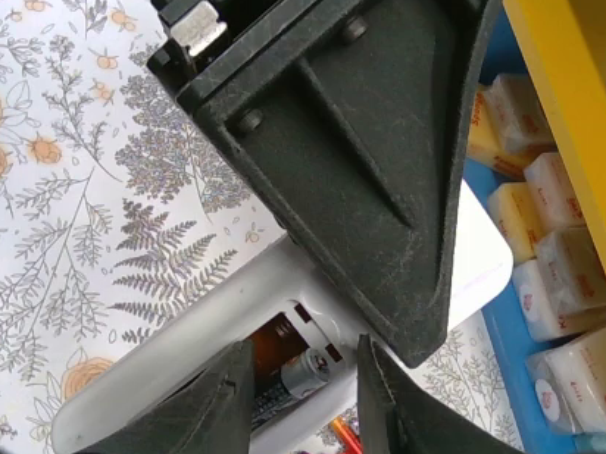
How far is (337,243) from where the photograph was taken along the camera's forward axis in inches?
5.31

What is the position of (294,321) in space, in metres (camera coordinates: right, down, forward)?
(-0.002, 0.024, 0.147)

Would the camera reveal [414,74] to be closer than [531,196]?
Yes

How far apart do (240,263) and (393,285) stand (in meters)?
0.306

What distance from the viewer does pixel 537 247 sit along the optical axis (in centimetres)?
48.8

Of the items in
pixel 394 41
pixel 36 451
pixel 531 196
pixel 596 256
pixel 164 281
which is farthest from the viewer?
pixel 531 196

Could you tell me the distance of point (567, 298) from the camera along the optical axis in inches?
18.07

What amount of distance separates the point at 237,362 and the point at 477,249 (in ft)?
0.231

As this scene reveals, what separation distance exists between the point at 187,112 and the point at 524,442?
0.442 metres

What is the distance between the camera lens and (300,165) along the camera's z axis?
131 millimetres

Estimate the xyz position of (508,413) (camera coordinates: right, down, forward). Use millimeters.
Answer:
(171, 155, 465)

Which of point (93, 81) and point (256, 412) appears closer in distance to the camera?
point (256, 412)

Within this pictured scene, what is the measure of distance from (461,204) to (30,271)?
1.052 feet

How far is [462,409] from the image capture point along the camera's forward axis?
452 millimetres

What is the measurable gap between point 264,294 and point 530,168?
43.2cm

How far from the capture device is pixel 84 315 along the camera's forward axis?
38.2cm

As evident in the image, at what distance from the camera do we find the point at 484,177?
0.545 m

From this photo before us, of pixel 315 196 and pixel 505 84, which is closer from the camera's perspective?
pixel 315 196

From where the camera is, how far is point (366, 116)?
0.436 feet

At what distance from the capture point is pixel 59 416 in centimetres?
15.0

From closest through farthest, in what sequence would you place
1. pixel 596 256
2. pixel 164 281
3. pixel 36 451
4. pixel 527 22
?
pixel 36 451 < pixel 164 281 < pixel 527 22 < pixel 596 256

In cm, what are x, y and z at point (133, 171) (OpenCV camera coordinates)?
(-12.6, -4.1, 43.7)

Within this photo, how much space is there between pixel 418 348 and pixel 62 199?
336 millimetres
